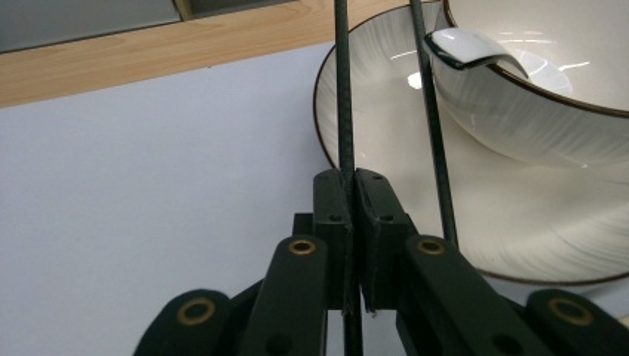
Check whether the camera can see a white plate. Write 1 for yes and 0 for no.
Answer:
1
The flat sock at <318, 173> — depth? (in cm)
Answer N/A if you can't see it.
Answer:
N/A
